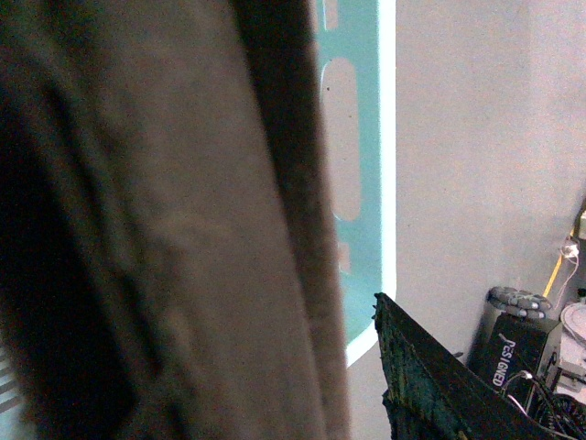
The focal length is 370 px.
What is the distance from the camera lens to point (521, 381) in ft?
2.874

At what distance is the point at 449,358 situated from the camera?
74 mm

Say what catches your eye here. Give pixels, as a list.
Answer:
- blurred handle (184, 230)

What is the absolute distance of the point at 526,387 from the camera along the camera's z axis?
87.1 cm

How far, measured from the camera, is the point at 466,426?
2.33 inches

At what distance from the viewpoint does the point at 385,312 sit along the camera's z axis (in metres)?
0.090

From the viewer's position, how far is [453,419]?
0.062m

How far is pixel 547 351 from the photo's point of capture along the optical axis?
0.906 m
